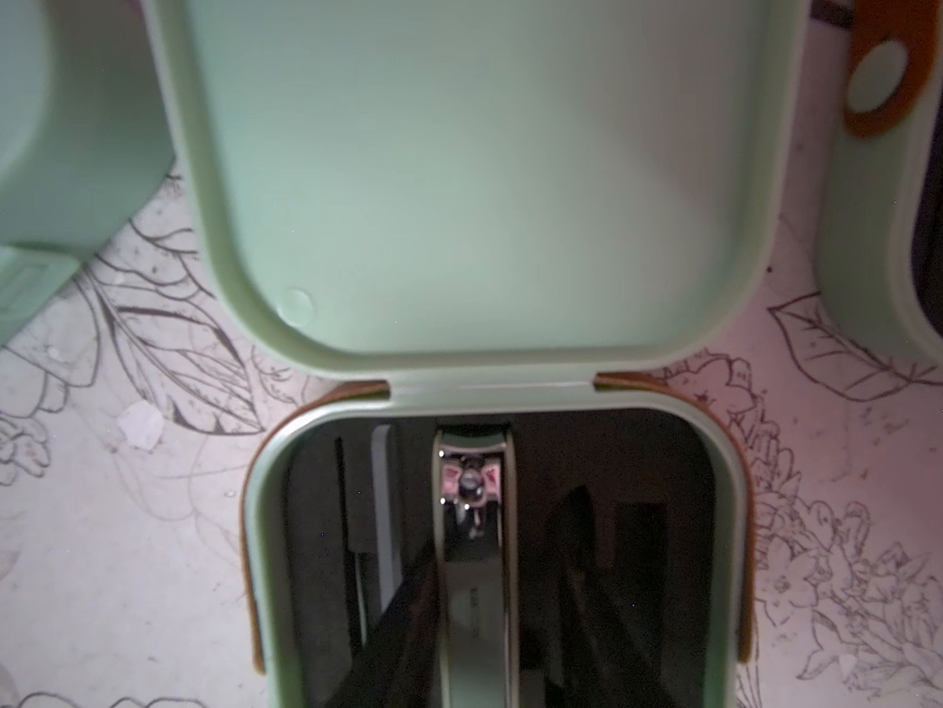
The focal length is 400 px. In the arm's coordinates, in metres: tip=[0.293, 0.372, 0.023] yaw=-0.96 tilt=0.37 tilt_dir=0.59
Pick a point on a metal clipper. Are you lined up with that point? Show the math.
Metal clipper: pixel (474, 582)
Where the gripper would land: (502, 572)
Error right in the picture ≈ -0.006 m
Error up in the picture ≈ 0.003 m
Picture right, in the arm's axes = (cos(yaw), sin(yaw)) = (cos(-0.96), sin(-0.96)) = (0.574, -0.819)
Picture up, in the arm's axes = (-sin(yaw), cos(yaw)) = (0.819, 0.574)
Move = error right * picture right + error up * picture up = -0.006 * (0.574, -0.819) + 0.003 * (0.819, 0.574) = (-0.001, 0.007) m
Target = tip + move = (0.293, 0.372) + (-0.001, 0.007) = (0.292, 0.379) m
Distance to move = sqrt((-0.001)^2 + 0.007^2) = 0.007 m
Lined up (within 0.02 m)? 0.007 < 0.02, so yes
